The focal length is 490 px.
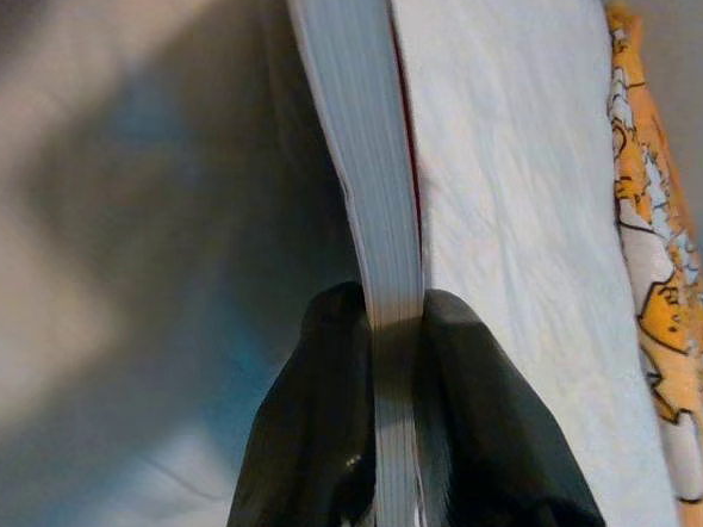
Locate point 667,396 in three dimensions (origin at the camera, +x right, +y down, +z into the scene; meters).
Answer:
(0.413, 0.174, 0.625)

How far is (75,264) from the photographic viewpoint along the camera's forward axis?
0.098 metres

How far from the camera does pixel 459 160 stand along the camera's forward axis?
27.4 centimetres

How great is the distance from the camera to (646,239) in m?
0.669

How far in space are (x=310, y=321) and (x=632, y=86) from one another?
0.961 metres

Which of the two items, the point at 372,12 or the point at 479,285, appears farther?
the point at 479,285

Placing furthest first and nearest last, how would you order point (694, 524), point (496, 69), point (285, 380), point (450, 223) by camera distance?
1. point (694, 524)
2. point (496, 69)
3. point (450, 223)
4. point (285, 380)

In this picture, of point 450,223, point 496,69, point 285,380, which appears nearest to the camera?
point 285,380

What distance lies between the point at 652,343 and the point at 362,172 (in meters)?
0.700

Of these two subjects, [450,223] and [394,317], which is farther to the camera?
[450,223]

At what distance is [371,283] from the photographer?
3.16 inches

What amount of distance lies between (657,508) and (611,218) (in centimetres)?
32.3

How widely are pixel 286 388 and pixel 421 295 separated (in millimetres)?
29

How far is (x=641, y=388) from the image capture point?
0.529m

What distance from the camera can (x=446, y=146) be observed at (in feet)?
0.860

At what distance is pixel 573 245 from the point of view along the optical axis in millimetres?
434

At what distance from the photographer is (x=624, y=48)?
84.3 cm

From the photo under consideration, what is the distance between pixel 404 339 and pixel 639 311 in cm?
66.1

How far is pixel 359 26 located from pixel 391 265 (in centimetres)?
3.7

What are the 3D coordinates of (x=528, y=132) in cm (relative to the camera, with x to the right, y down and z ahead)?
(14.4, -10.6, 39.0)

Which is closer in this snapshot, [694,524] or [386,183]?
[386,183]

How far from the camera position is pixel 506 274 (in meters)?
0.297

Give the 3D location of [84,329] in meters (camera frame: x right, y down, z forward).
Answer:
(-0.054, 0.013, 0.097)
